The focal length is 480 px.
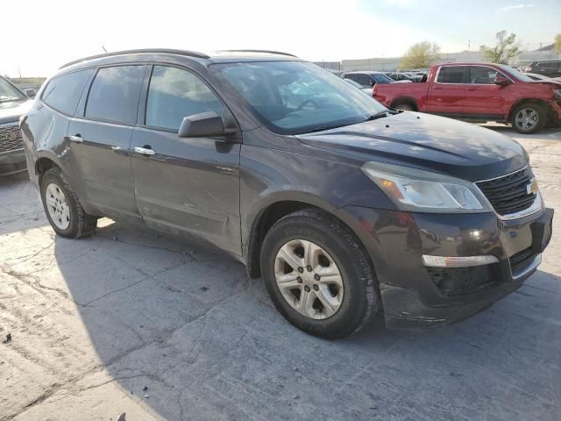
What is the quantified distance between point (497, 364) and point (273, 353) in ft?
4.19

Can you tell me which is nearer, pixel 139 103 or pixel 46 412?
pixel 46 412

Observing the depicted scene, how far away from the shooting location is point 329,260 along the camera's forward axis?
2826mm

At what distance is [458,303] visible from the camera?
253cm

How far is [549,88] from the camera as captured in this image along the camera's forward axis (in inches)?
425

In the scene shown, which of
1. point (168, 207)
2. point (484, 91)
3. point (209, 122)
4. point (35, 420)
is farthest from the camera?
point (484, 91)

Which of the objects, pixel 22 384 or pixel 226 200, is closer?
pixel 22 384

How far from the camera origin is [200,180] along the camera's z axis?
11.1 feet

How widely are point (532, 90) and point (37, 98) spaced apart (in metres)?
10.2

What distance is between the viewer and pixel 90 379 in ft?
8.91

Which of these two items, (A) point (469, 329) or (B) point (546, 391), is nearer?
(B) point (546, 391)

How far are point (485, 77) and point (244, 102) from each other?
32.8 feet

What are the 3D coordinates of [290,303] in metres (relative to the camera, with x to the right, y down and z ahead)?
(0.06, 0.60, 3.08)

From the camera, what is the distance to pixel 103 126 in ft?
13.5

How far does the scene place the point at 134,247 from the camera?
15.4 ft

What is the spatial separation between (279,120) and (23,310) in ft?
7.62

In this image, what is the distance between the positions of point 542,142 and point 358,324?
28.7ft

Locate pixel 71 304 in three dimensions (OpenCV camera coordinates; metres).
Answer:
(-1.55, 0.70, 3.59)

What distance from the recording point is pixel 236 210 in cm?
324

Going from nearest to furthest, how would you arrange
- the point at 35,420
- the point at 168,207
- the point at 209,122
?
the point at 35,420 → the point at 209,122 → the point at 168,207

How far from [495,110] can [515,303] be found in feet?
30.0

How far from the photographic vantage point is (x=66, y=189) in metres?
4.72

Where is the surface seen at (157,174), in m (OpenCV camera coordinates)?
(-0.93, -0.27, 3.66)
